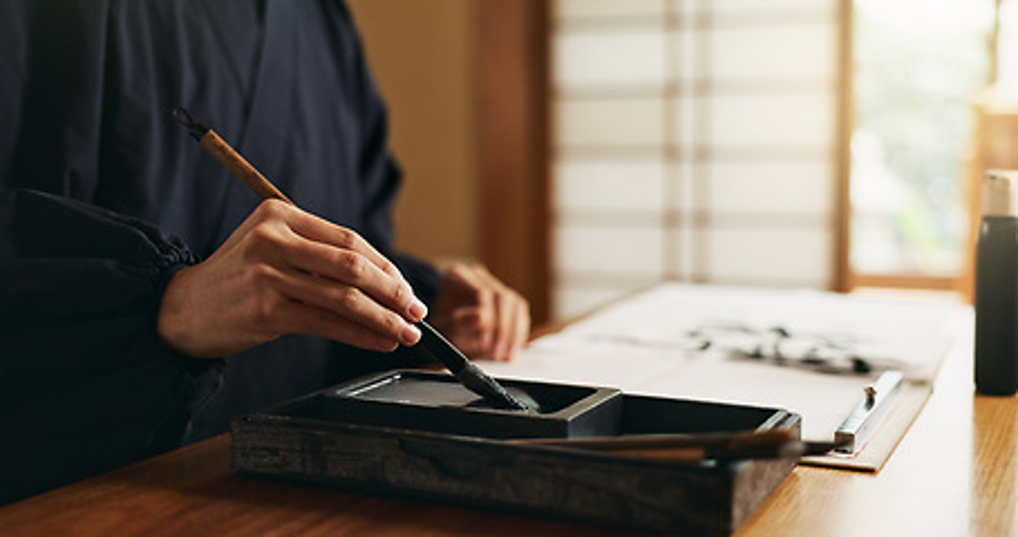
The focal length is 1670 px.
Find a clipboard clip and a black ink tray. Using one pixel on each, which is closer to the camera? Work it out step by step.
Clipboard clip: pixel (869, 412), depth ≈ 90.6 cm
Black ink tray: pixel (473, 410), depth ≈ 78.8 cm
Comparison: 78.8 < 90.6
Closer: black ink tray
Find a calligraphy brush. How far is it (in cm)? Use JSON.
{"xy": [428, 332], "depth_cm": 83.9}
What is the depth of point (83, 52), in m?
0.997
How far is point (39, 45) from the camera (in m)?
0.987
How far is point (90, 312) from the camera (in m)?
0.842
